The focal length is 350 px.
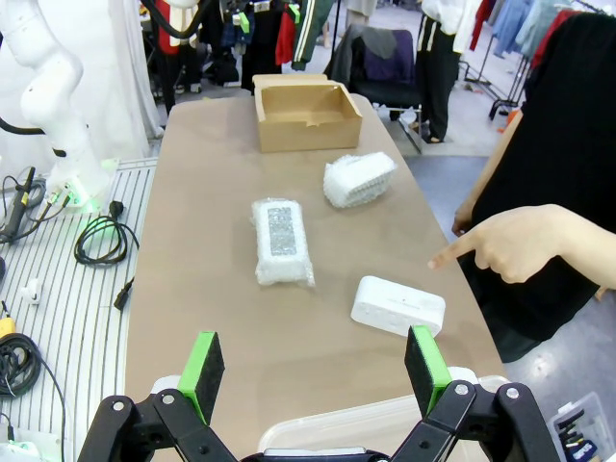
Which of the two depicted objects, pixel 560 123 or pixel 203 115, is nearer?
pixel 560 123

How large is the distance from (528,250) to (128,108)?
201.3 centimetres

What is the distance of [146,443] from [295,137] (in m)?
0.767

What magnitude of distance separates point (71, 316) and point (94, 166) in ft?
1.363

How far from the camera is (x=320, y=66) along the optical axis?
312.9 cm

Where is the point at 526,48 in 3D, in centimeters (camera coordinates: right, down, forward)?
(185.2, -160.2, 224.9)

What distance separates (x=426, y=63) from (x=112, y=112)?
2049mm

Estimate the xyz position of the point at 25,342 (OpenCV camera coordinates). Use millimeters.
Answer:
(-597, 220, 546)

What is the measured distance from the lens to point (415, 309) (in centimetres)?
48.2

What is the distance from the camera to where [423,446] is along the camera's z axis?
7.4cm

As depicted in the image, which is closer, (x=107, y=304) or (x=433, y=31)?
(x=107, y=304)

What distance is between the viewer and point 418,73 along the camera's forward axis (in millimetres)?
2281

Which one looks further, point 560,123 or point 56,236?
point 56,236

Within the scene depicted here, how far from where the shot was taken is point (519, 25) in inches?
88.75

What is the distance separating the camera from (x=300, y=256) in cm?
54.9

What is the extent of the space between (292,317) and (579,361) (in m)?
1.798

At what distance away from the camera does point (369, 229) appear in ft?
2.206

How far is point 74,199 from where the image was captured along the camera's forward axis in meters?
0.807

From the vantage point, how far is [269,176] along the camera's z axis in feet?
2.481

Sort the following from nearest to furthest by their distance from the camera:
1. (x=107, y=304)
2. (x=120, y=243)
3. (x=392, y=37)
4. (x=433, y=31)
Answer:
(x=107, y=304) < (x=120, y=243) < (x=433, y=31) < (x=392, y=37)

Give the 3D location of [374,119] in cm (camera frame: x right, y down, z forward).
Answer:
(19.1, -33.7, 95.2)

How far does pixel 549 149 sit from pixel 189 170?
2.420 ft

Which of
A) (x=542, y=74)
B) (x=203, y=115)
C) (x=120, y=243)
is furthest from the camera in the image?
(x=203, y=115)
